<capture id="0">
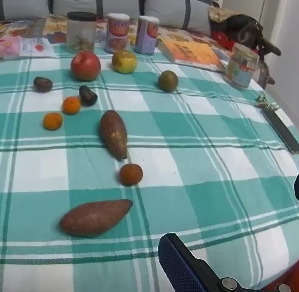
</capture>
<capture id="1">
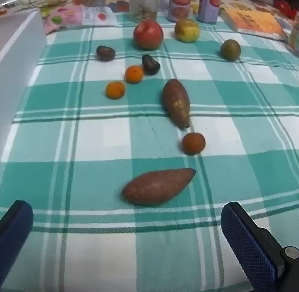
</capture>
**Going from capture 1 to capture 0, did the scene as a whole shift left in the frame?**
yes

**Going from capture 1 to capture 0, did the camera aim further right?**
yes

